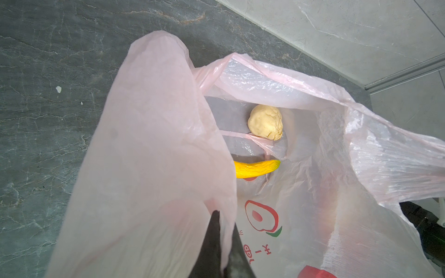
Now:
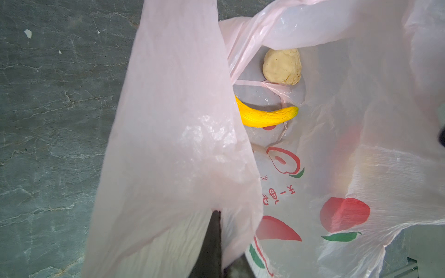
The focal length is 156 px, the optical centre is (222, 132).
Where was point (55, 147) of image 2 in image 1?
[68, 185]
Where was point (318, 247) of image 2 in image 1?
out of view
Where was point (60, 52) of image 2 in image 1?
[81, 103]
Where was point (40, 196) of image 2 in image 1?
[50, 229]
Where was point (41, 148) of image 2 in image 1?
[56, 185]
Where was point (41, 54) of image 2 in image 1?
[67, 105]
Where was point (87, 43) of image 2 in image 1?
[104, 95]
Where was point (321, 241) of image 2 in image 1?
out of view
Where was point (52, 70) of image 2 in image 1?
[74, 118]
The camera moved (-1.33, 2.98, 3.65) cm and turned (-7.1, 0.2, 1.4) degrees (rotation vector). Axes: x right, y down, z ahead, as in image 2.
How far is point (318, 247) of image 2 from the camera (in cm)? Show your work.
In image 1: out of view, so can't triangulate
Estimated depth: about 18.4 cm
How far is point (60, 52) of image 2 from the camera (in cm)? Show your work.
In image 1: (81, 103)
Lens distortion: small, but non-square pixels can throw off triangulation
Estimated depth: about 20.0 cm
